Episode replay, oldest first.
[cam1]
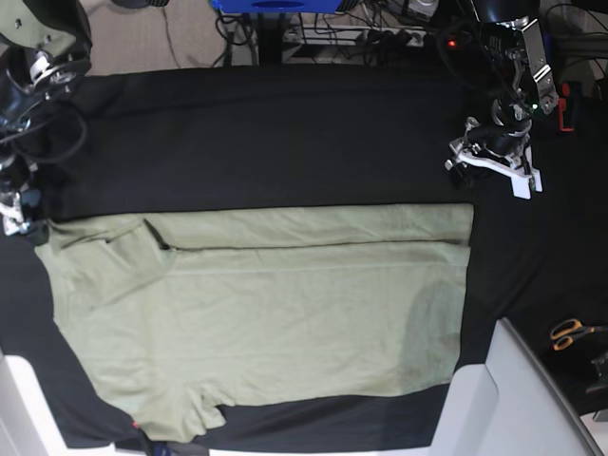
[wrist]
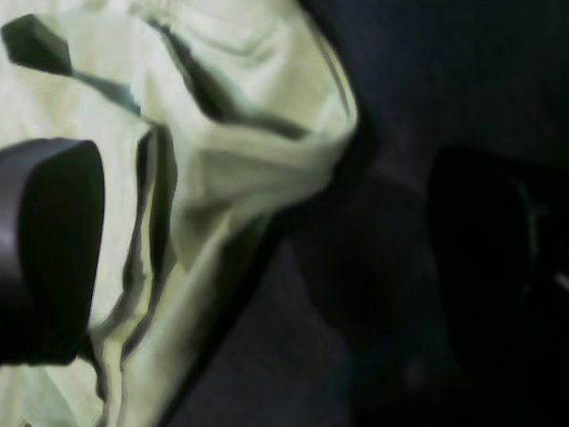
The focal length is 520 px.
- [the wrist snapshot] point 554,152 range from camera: 91 millimeters
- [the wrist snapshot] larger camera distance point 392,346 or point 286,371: Point 286,371
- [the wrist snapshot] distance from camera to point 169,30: 148 millimeters
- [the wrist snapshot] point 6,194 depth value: 70 millimeters
